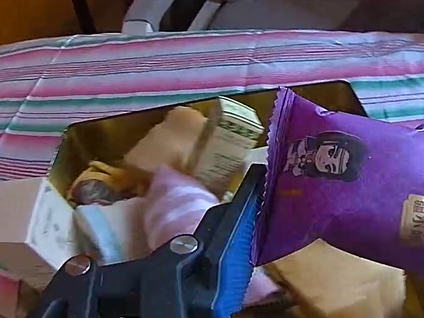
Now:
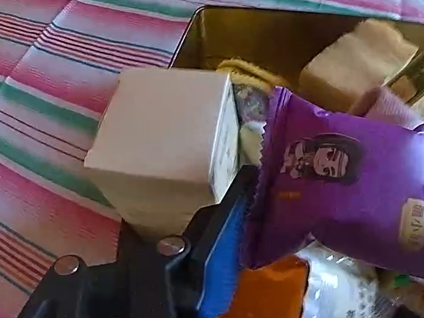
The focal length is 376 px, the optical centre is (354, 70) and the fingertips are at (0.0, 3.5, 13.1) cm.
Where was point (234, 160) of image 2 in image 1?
[69, 233]
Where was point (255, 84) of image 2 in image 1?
[100, 177]
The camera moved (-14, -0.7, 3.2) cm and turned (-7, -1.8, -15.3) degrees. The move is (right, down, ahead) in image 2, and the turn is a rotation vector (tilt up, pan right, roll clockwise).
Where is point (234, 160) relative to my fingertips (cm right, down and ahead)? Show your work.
Same point in image 1: (69, 233)
Lens distortion: too large to triangulate
Depth ≈ 14.6 cm
Right of the camera ≈ -4.9 cm
Down from the camera ≈ 3.7 cm
From the fingertips = (right, down, depth) − fingertips = (-4.9, 3.7, 14.6) − (0.0, 3.5, 13.1) = (-4.9, 0.2, 1.5) cm
Would closing now pinch that exact spot? maybe
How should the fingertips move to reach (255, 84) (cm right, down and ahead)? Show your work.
Same point in image 1: (100, 177)
Lens distortion: too large to triangulate
Depth ≈ 20.5 cm
Right of the camera = (x − centre x) × depth ÷ focal length = (255 − 354) × 20.5 ÷ 376 = -5.4 cm
Down from the camera = (y − centre y) × depth ÷ focal length = (84 − 70) × 20.5 ÷ 376 = 0.8 cm
From the fingertips = (right, down, depth) − fingertips = (-5.4, 0.8, 20.5) − (0.0, 3.5, 13.1) = (-5.4, -2.7, 7.4) cm
Would closing now pinch that exact spot? no
